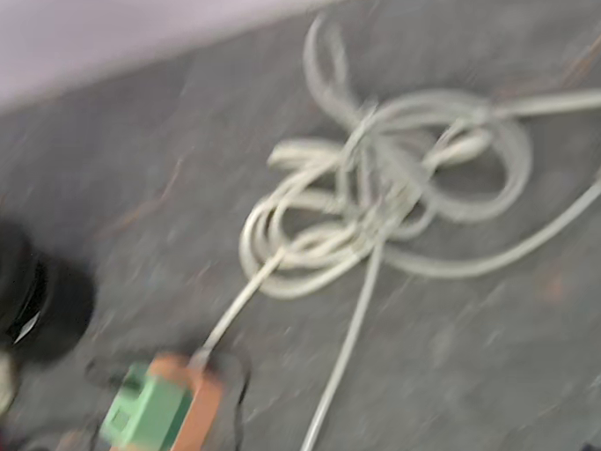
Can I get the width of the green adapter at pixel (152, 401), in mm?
The green adapter at pixel (152, 401): about 46 mm.

